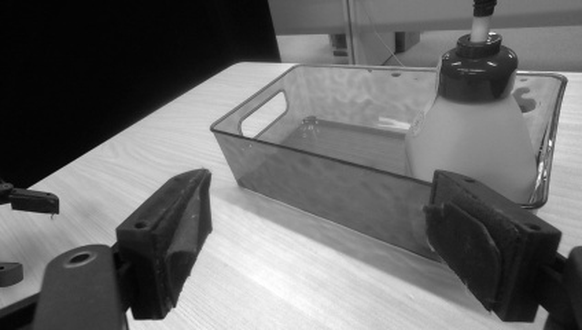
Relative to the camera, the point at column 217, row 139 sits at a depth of 11 inches.
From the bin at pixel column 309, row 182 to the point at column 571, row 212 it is 8 inches.
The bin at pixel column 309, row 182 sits 10 inches from the camera.
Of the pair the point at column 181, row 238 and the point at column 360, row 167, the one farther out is the point at column 360, row 167.
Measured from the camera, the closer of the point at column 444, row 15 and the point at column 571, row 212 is the point at column 571, row 212.
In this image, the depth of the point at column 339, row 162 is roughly 8 inches.
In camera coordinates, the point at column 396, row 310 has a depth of 8 inches.
